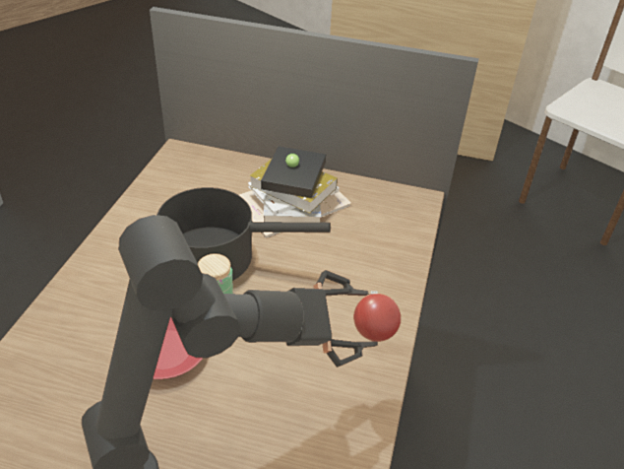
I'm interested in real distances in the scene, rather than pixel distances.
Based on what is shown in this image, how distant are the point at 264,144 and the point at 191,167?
200 mm

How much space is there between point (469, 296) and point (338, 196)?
1.006 meters

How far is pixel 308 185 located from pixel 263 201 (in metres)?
0.126

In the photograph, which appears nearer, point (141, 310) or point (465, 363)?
point (141, 310)

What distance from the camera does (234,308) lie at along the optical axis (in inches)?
34.13

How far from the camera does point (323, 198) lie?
4.951 feet

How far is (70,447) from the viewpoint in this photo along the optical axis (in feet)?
3.489

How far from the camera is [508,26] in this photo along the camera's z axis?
2.657m

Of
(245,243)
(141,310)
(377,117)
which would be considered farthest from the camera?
(377,117)

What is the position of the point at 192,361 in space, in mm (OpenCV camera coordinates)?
(-221, 233, 1190)

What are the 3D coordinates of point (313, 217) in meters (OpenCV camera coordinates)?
(0.003, -0.040, 1.488)

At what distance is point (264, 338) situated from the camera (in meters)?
0.897

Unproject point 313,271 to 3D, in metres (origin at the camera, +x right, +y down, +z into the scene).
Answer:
(0.003, 0.080, 1.403)

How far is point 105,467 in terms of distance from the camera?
895 millimetres

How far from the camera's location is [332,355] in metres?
0.964

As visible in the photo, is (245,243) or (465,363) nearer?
(245,243)

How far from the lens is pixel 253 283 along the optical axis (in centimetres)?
136.8

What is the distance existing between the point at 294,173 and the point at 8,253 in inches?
58.69

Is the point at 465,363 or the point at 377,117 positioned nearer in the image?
the point at 377,117

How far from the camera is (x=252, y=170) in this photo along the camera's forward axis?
1.675 metres

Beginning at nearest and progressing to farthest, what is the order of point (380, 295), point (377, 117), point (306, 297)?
point (306, 297) < point (380, 295) < point (377, 117)

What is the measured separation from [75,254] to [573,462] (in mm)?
1509

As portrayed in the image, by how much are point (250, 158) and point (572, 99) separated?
1.551 m
